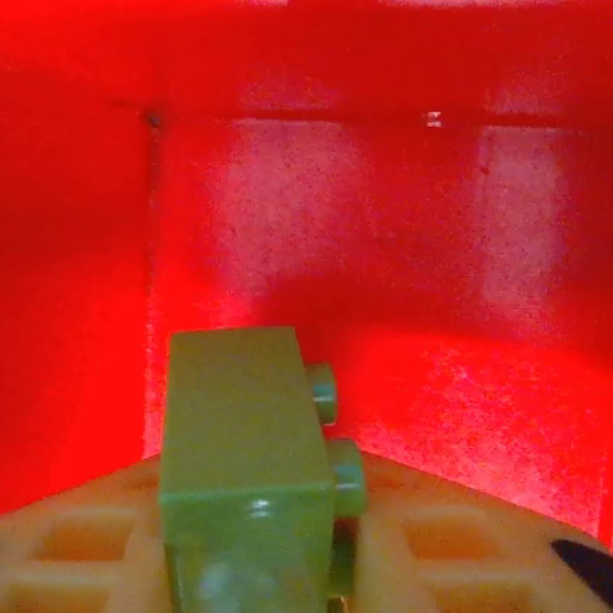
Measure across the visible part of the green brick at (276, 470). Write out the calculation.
True size ≈ 2.4 cm
Endpoints: (161, 470), (361, 470)
Apparent size = 361 - 161 = 200 px
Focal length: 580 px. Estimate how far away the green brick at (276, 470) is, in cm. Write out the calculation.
Distance from the camera = focal length × true size / apparent size = 580 × 2.4 / 200 = 7.0 cm
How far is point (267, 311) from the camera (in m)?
0.12
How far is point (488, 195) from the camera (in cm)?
11.2
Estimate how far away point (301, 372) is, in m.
0.09
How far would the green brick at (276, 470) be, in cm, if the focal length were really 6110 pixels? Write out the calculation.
Distance from the camera = focal length × true size / apparent size = 6110 × 2.4 / 200 = 73.3 cm
